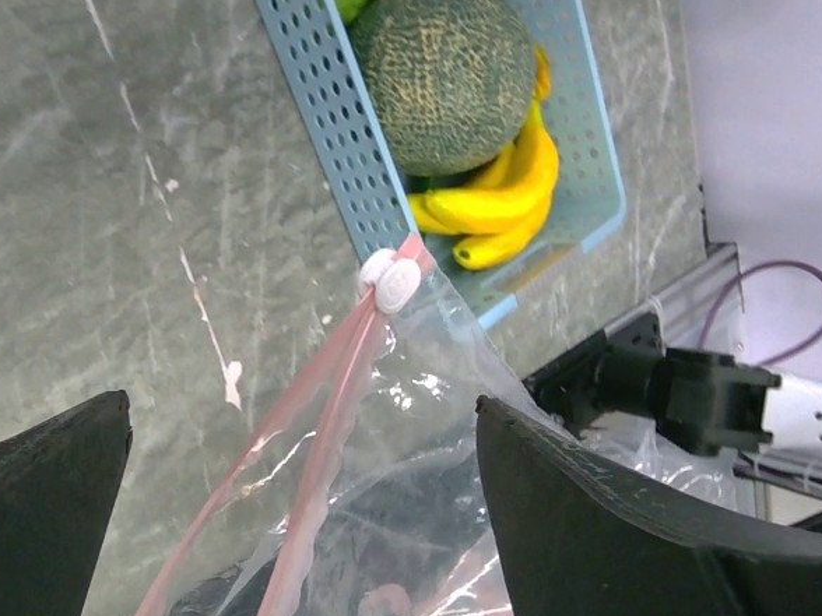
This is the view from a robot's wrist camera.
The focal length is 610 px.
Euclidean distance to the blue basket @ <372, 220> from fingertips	10.7 inches
